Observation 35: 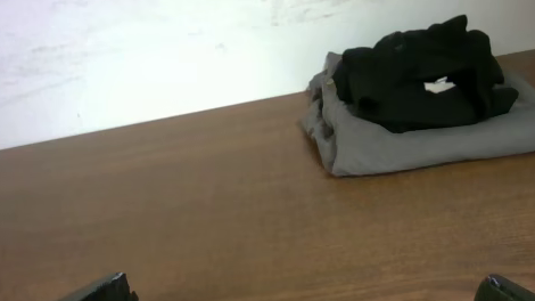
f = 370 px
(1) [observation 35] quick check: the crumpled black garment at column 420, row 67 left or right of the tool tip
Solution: right
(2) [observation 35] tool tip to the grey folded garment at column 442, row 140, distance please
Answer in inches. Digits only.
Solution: 12.9
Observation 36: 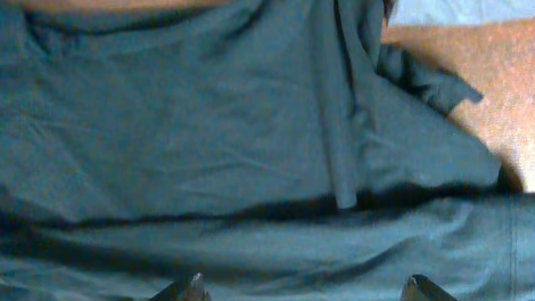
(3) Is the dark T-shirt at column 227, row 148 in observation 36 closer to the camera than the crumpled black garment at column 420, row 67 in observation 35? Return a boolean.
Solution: true
